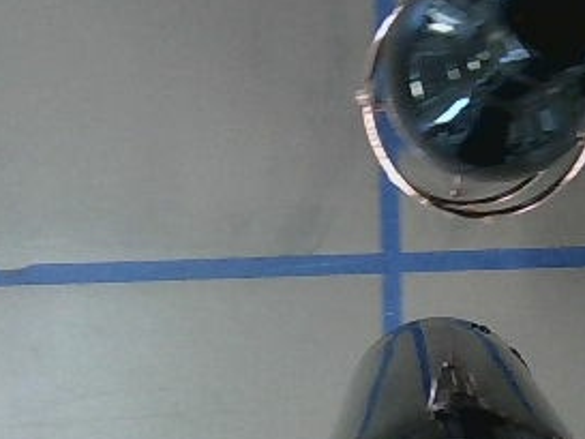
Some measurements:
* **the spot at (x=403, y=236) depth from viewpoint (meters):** 0.476
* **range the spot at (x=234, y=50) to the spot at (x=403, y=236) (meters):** 0.117
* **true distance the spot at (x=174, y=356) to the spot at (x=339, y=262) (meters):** 0.094
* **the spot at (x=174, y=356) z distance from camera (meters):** 0.492
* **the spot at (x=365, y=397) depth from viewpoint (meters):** 0.257
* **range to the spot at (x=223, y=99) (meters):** 0.478
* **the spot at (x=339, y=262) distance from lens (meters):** 0.480
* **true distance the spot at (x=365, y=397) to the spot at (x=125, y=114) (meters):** 0.263
